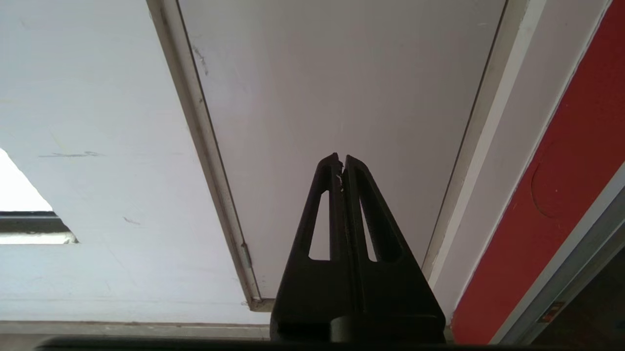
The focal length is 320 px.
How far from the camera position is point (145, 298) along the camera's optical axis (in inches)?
40.29

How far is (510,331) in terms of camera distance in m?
0.699

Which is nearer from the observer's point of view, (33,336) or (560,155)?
(560,155)

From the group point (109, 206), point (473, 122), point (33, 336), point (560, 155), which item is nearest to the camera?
point (560, 155)

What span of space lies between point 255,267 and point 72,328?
2.714 feet

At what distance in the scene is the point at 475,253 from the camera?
0.814 metres

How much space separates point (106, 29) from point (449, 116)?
0.605 m

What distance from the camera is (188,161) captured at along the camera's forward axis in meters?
0.653

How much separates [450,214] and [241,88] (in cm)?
55.9

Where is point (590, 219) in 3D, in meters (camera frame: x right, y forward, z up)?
(0.409, 0.477, -0.062)

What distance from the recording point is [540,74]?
51.5cm

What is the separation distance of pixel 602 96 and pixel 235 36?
1.833 ft

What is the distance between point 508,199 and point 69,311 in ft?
4.681

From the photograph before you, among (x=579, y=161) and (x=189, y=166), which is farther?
(x=189, y=166)

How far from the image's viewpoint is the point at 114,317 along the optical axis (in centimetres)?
111.6

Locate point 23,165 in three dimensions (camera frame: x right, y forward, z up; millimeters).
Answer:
(-635, 672, 26)

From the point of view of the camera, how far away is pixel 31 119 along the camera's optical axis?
1.966 feet

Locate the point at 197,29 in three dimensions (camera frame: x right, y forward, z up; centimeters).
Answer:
(-19.7, 51.4, 24.2)

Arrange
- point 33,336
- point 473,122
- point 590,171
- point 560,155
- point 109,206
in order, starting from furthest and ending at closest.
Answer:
point 33,336 > point 109,206 > point 473,122 > point 560,155 > point 590,171

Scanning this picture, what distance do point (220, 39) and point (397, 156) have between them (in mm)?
403

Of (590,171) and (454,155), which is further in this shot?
(454,155)

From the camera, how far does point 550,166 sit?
564 millimetres

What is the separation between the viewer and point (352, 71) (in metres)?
0.553
